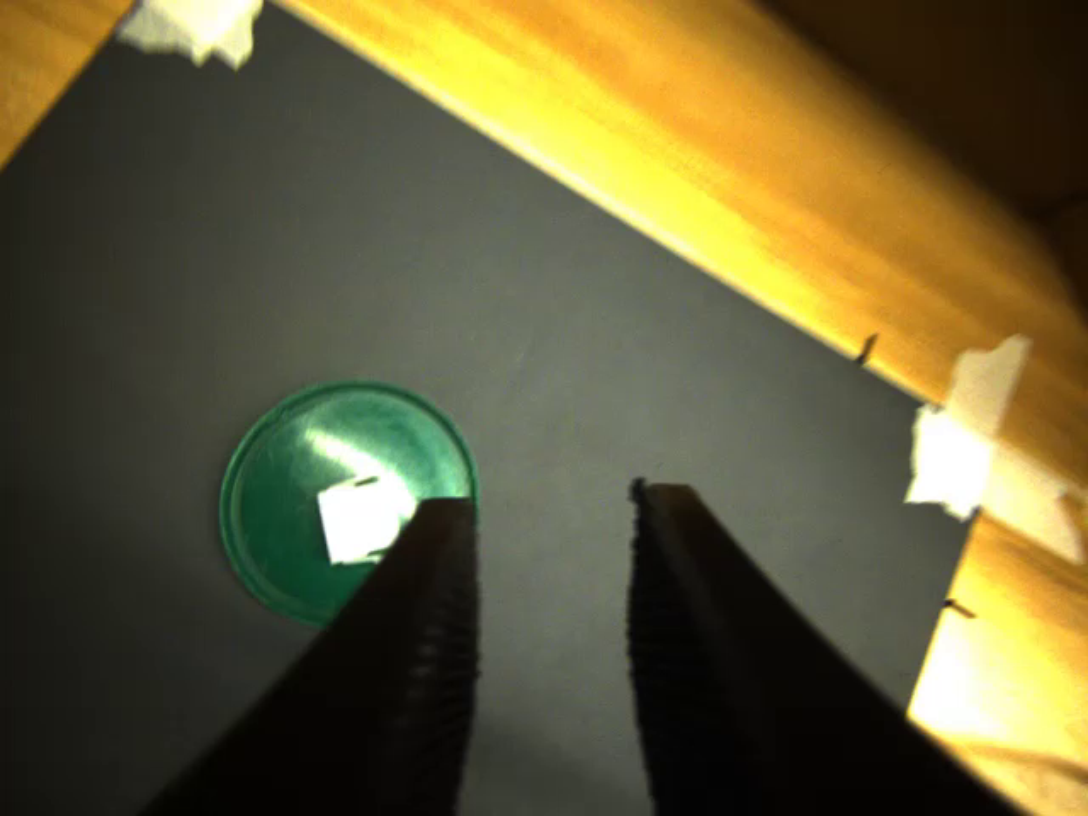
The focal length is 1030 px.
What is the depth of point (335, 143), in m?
0.29
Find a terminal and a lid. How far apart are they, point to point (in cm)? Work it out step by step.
Terminal: at (352, 522), depth ≈ 27.6 cm
Lid: at (281, 476), depth ≈ 27.5 cm
Offset in the image plane ≈ 2.2 cm
Depth offset = 27.6 − 27.5 = 0.1 cm
Total distance = √(offset in the image plane² + depth offset²) = √(2.2² + 0.1²) = 2.2 cm
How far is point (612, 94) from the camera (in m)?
0.31
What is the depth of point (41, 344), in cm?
26.9
